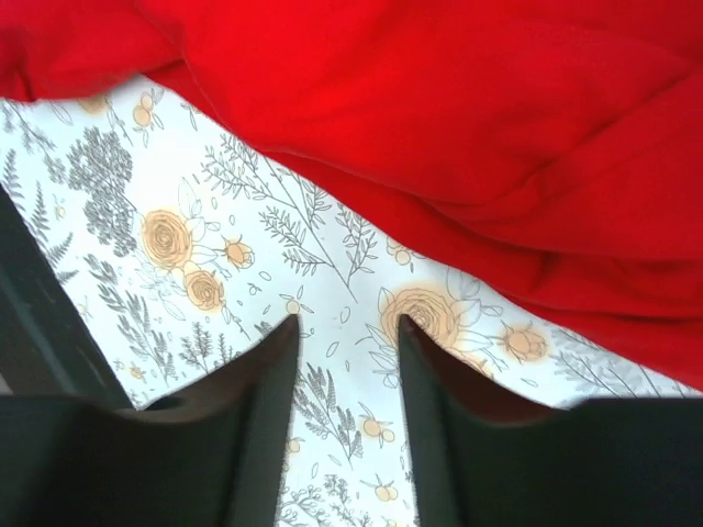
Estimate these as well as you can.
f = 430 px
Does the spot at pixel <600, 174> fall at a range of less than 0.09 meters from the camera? no
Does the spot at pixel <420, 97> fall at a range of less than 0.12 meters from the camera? no
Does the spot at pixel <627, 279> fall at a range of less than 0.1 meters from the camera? no
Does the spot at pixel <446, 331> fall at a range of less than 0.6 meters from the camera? yes
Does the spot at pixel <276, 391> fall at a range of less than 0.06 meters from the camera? no
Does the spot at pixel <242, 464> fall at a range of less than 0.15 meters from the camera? yes
